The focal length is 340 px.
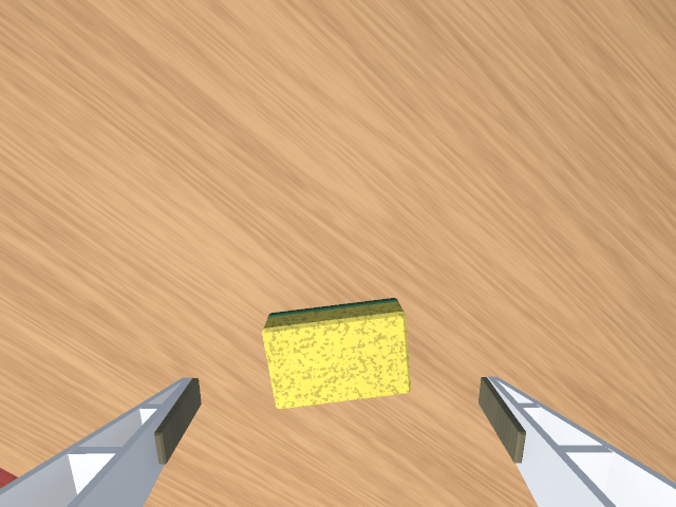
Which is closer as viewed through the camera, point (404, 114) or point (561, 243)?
point (404, 114)

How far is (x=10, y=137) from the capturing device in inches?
7.67

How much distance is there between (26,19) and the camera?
0.18 meters

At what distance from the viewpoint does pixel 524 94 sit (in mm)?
198

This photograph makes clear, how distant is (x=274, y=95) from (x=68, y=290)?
0.18m

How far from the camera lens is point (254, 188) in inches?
8.09

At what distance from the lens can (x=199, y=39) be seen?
0.19 metres

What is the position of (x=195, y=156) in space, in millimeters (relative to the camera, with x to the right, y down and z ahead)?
(-83, -57, 200)

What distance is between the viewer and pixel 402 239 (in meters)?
0.22

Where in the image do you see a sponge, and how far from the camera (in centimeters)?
(337, 353), 20.5 centimeters

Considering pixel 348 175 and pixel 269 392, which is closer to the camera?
pixel 348 175

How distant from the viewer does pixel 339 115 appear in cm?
19.7

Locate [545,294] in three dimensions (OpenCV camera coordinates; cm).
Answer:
(13.8, 2.7, 22.7)

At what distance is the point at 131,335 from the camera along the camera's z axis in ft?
0.74

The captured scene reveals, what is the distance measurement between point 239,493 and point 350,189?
0.787ft

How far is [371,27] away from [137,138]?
14.6 cm

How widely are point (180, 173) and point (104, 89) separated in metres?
0.06
